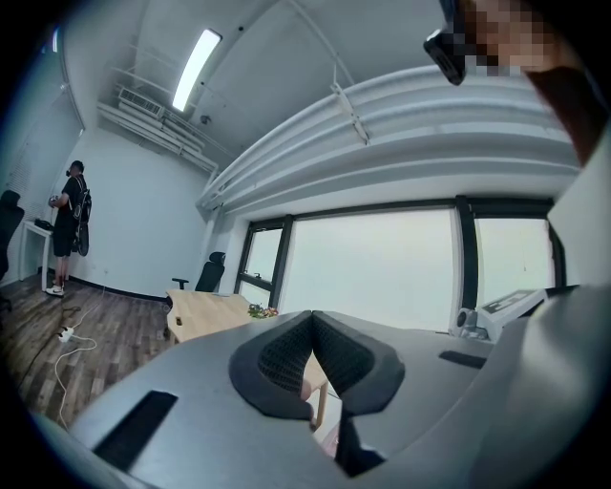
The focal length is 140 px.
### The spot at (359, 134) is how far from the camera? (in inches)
28.7

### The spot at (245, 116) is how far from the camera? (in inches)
70.1

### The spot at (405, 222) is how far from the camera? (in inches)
41.0

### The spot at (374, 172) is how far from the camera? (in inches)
36.7

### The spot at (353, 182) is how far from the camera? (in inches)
39.9

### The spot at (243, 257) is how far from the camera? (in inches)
84.9

